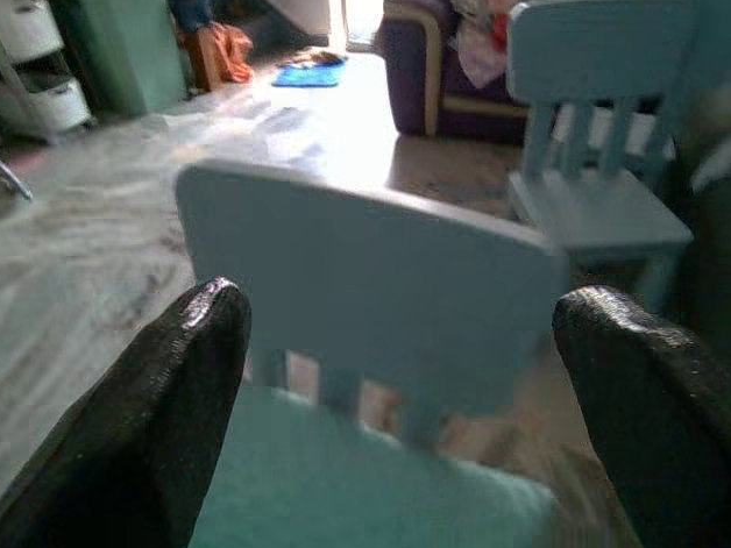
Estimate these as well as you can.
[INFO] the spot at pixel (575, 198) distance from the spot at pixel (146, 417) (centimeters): 107.7
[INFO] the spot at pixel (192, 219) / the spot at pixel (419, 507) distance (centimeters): 32.9
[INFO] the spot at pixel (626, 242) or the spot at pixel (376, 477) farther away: spot at pixel (626, 242)
